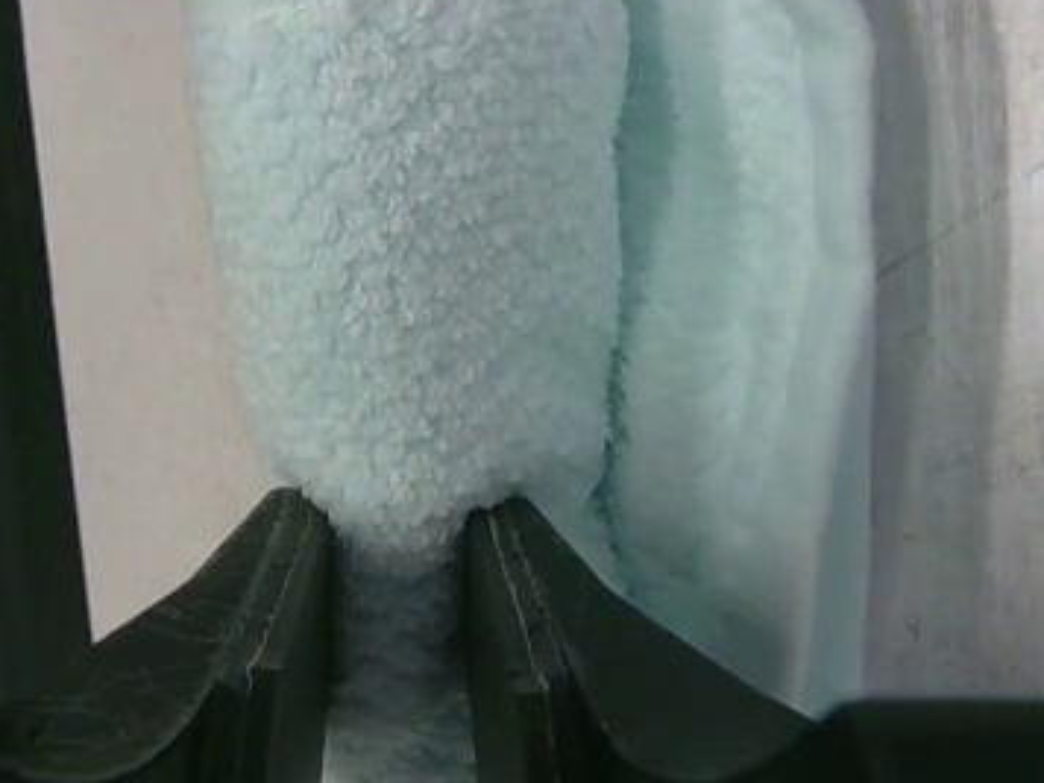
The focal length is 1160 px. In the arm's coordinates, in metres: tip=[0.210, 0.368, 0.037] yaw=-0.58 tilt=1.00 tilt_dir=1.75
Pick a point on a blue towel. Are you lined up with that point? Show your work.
Blue towel: pixel (426, 183)
Spot straight below the gripper: (552, 449)
Gap right in the image ≈ 0.015 m, after correcting for the viewing angle (in raw pixels, the point is left of the landing spot)
Gap up in the image ≈ 0.042 m
Image right, in the arm's axes = (cos(yaw), sin(yaw)) = (cos(-0.58), sin(-0.58)) = (0.836, -0.548)
Image up, in the arm's axes = (-sin(yaw), cos(yaw)) = (0.548, 0.836)
Move = gap right * image right + gap up * image up = 0.015 * (0.836, -0.548) + 0.042 * (0.548, 0.836) = (0.036, 0.027) m
New position = tip + move = (0.210, 0.368) + (0.036, 0.027) = (0.246, 0.395) m
Distance to move = sqrt(0.036^2 + 0.027^2) = 0.045 m
Lined up (within 0.02 m)? 0.045 >= 0.02, so no
